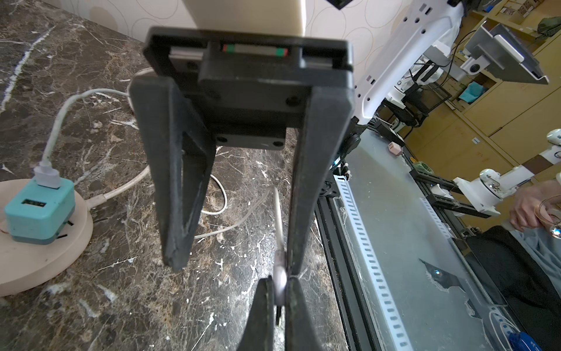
Q: does the camera sit more than 0.09 m from the surface at (81,260)
(a) No (b) Yes
A: b
Q: Between the surface at (147,131) and the surface at (81,260), what's the distance?
(a) 0.050 m (b) 0.106 m (c) 0.224 m
A: c
Q: Does the surface at (192,323) lie beyond 0.1 m of the camera?
(a) No (b) Yes
A: b
